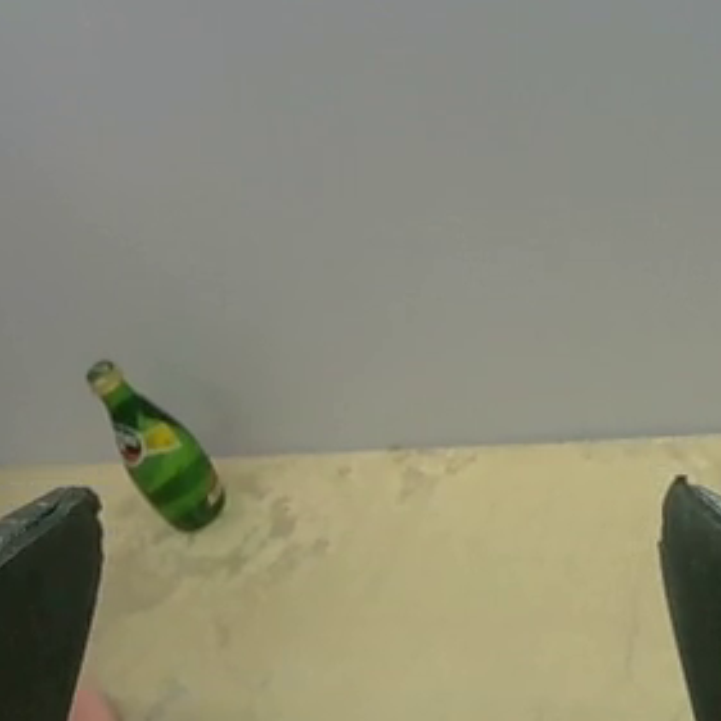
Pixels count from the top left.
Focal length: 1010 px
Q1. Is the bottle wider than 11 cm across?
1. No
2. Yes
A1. 1.

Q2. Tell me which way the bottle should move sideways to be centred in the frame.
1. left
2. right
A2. 2.

